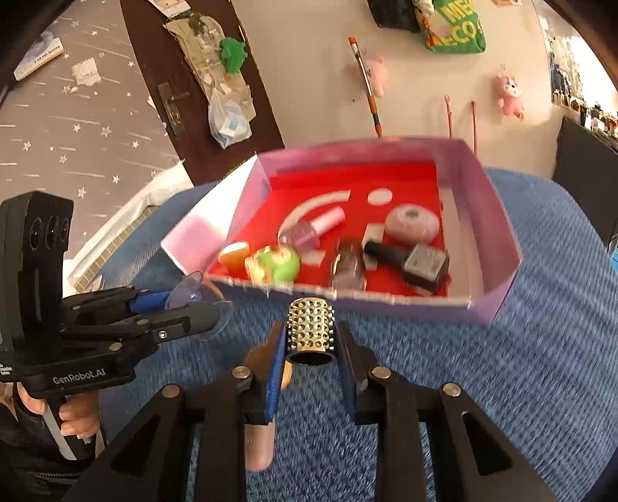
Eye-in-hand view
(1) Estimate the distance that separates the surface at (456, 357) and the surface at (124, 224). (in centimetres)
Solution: 86.3 centimetres
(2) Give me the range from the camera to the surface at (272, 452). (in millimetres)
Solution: 120 millimetres
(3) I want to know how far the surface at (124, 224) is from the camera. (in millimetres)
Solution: 588 millimetres
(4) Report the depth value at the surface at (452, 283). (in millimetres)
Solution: 174 millimetres
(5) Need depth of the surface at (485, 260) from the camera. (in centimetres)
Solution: 16.3 centimetres
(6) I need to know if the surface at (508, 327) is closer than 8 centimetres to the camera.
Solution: no
